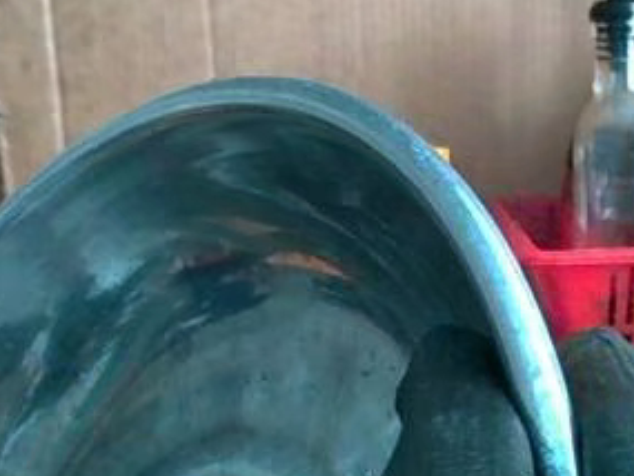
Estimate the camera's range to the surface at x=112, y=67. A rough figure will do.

66 cm.

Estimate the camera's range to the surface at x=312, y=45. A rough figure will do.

64 cm.

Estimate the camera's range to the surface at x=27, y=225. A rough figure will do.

16 cm.

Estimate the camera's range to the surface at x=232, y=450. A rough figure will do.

16 cm.

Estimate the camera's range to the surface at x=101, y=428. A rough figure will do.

18 cm.

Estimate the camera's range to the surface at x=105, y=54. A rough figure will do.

66 cm.

